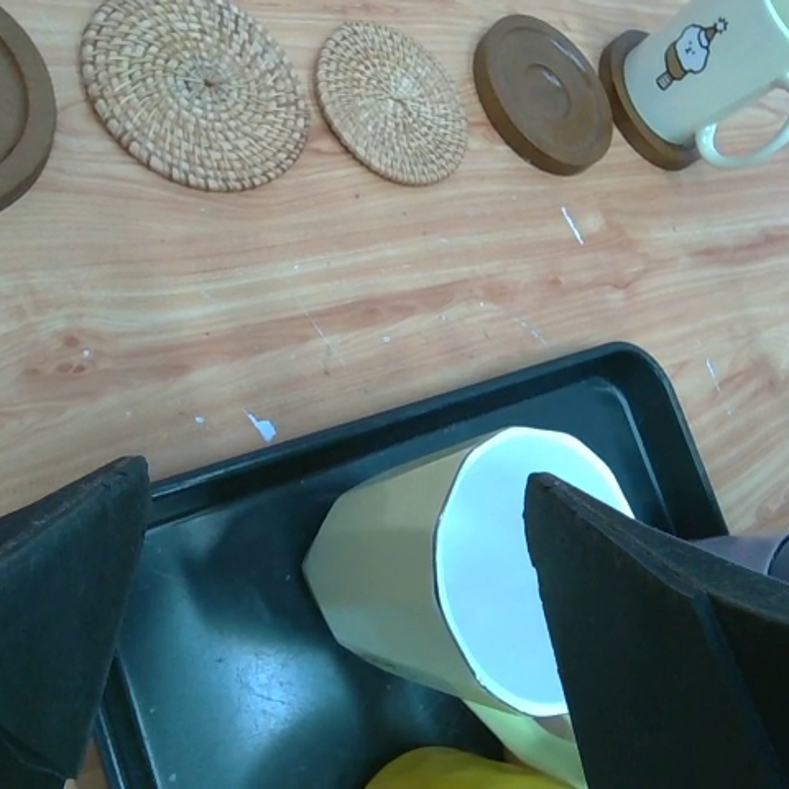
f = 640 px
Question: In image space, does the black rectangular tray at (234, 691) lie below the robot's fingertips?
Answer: yes

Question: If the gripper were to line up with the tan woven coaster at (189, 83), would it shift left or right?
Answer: left

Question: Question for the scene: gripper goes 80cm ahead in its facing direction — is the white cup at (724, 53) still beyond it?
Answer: no

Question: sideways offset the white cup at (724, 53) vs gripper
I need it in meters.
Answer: 0.24m to the right

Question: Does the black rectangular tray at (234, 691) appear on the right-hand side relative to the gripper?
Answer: no

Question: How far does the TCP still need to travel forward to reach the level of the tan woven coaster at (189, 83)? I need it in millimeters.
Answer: 217mm

